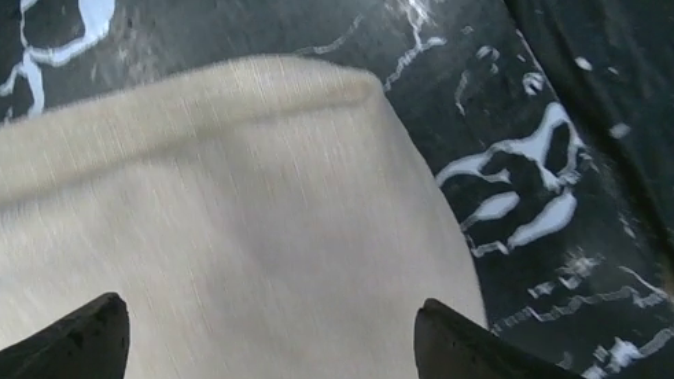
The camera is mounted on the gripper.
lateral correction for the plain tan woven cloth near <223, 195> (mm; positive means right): -17
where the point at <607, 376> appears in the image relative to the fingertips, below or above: below
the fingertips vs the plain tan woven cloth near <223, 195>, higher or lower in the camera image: lower
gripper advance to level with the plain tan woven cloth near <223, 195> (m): 0.060
